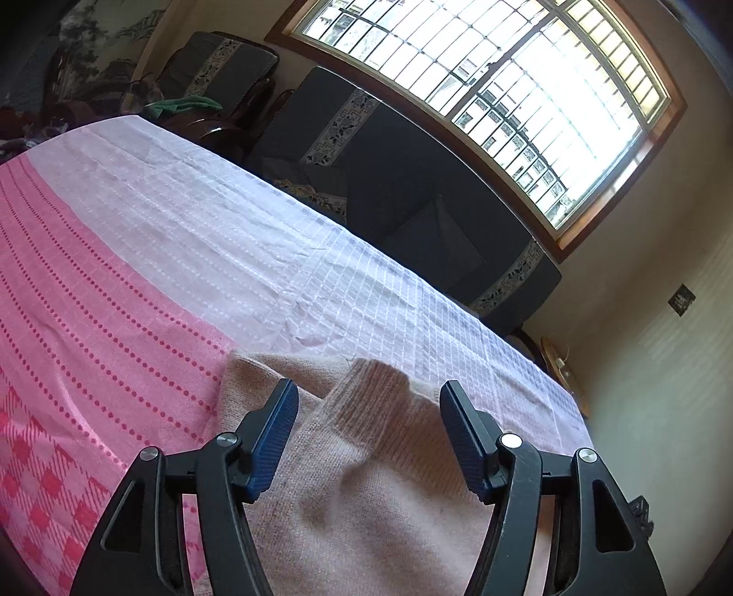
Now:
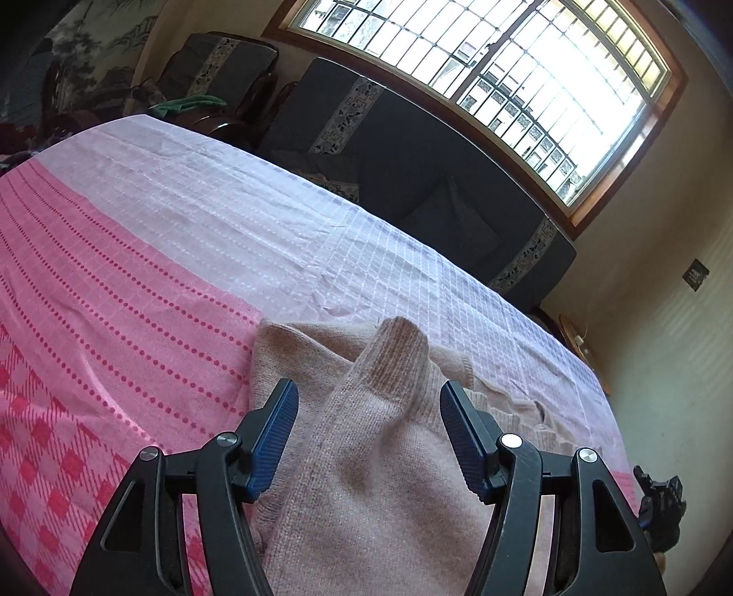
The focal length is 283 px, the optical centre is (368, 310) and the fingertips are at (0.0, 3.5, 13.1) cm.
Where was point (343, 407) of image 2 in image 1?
[309, 447]
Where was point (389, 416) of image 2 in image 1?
[353, 460]
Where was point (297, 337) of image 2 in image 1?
[264, 372]
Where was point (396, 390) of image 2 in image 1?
[361, 435]
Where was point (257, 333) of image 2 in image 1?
[226, 365]
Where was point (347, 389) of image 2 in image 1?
[314, 429]
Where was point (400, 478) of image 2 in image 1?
[361, 515]
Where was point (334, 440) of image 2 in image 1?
[298, 480]
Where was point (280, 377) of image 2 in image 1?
[246, 410]
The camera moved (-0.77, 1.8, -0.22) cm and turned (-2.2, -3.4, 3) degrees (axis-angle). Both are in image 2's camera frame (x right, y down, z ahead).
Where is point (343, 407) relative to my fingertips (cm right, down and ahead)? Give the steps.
Match in image 1: (309, 447)
Lens distortion: too large to triangulate
Depth ~ 13.9 cm
Right of the camera ~ -1.2 cm
Down from the camera ~ 5.0 cm
Offset = (right, down, depth) - fingertips = (-1.2, 5.0, 13.9) - (0.0, 3.5, 13.1) = (-1.2, 1.5, 0.8) cm
Would closing now pinch that exact spot? maybe
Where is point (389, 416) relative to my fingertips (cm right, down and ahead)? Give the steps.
Match in image 1: (353, 460)
Lens distortion: too large to triangulate
Depth ~ 14.7 cm
Right of the camera ~ 1.2 cm
Down from the camera ~ 5.8 cm
Offset = (right, down, depth) - fingertips = (1.2, 5.8, 14.7) - (0.0, 3.5, 13.1) = (1.2, 2.3, 1.6) cm
Would closing now pinch that exact spot? no
